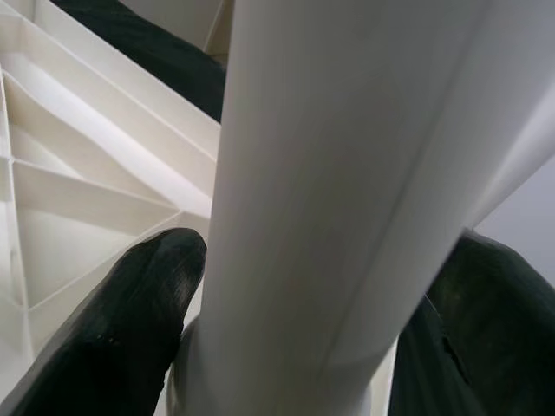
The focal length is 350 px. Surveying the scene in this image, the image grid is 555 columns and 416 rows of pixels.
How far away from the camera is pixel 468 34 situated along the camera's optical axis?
6.0 centimetres

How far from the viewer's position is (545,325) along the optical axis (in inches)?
2.39

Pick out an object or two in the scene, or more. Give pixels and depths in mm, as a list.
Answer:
- leaning leg (347, 173): 51 mm

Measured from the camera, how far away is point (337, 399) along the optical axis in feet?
0.22

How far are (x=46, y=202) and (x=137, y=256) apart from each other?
0.17 meters

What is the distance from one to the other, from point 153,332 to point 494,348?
0.214 feet

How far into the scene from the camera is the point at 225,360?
6.4 centimetres

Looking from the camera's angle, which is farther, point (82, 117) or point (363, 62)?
point (82, 117)

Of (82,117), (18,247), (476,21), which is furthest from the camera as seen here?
(82,117)

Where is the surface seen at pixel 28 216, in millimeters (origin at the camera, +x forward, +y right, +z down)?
(194, -139, 7)

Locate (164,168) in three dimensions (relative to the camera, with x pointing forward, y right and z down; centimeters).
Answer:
(27.3, -8.8, -2.7)

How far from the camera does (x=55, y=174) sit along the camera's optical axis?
20.3 cm

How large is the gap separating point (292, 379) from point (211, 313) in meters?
0.02

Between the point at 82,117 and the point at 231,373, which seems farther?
the point at 82,117

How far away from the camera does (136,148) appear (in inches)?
10.91

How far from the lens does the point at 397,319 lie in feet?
0.24

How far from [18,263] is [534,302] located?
200 mm

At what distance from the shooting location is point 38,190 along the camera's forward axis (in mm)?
199
